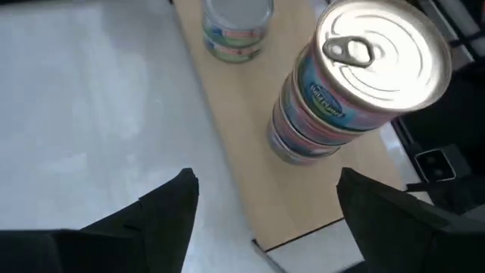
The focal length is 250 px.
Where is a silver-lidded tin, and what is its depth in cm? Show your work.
Pixel: (236, 23)
Opposite edges: (203, 23), (267, 23)
Size in pixels = 267 − 203 = 64 px
Actual size ≈ 7.3 cm
Distance = focal length × actual size ÷ size in pixels = 250 × 7.3 ÷ 64 = 28.5 cm
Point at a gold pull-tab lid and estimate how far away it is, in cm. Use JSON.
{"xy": [371, 56], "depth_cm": 14.7}
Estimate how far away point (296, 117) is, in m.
0.198
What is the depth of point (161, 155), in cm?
32.5
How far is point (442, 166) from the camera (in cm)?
33.1
